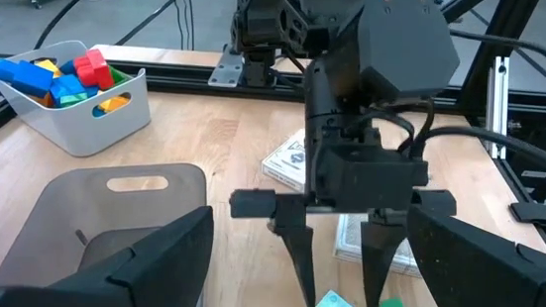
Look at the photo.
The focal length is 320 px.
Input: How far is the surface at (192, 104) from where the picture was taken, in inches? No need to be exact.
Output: About 21 inches.
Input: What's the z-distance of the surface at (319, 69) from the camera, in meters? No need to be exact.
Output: I'd estimate 0.26 meters.
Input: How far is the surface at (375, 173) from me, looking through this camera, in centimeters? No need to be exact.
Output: Around 19 centimeters.
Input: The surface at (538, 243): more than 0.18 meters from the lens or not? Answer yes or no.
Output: yes
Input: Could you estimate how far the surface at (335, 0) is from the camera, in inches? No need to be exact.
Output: The surface at (335, 0) sits about 10 inches away.
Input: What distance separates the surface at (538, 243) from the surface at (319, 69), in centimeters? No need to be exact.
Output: Straight line: 31 centimeters.
